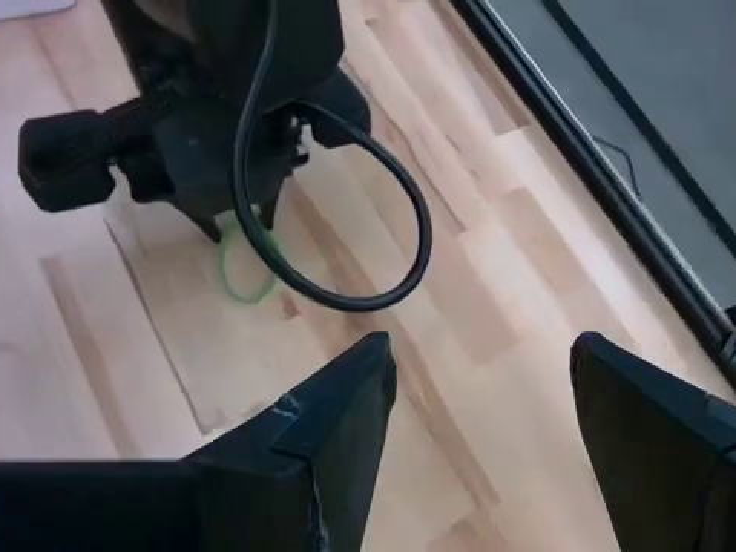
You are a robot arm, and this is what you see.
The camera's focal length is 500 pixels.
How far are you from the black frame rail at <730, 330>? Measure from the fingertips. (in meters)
0.379

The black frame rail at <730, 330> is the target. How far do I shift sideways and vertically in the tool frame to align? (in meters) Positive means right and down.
[0.227, 0.132]

